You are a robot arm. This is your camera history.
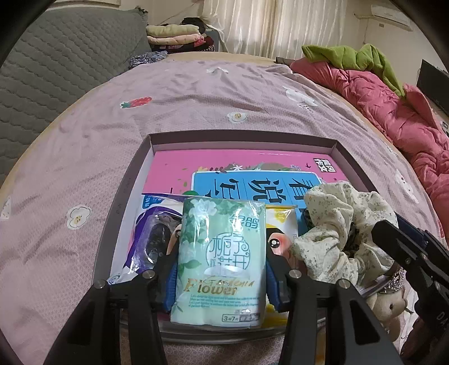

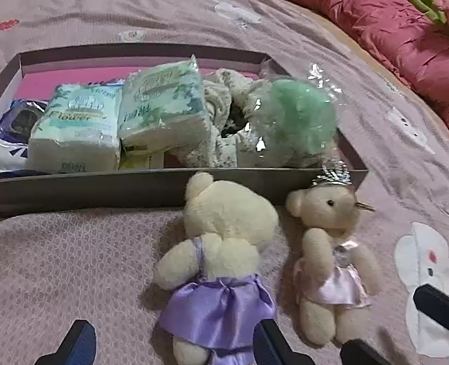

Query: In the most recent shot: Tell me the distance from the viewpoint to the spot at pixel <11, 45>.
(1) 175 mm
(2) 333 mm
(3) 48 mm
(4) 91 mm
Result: (2) 333 mm
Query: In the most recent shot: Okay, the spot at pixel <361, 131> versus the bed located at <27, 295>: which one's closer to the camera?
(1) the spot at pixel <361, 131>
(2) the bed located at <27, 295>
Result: (2) the bed located at <27, 295>
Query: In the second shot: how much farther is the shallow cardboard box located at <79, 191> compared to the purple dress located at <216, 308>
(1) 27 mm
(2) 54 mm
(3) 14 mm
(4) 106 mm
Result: (1) 27 mm
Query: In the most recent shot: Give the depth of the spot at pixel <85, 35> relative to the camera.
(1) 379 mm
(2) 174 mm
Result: (1) 379 mm
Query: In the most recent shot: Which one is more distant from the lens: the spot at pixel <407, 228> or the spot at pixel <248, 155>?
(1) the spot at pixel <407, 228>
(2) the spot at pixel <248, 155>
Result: (1) the spot at pixel <407, 228>
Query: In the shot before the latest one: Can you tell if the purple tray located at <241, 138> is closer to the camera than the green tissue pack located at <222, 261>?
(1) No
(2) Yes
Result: (1) No
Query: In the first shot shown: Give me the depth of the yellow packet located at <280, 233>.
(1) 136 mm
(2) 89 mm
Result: (1) 136 mm
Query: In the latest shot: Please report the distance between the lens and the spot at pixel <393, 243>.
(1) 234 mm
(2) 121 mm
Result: (1) 234 mm
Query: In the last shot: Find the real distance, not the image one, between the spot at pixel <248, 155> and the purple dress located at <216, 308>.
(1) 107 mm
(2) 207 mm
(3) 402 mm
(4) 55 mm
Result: (1) 107 mm
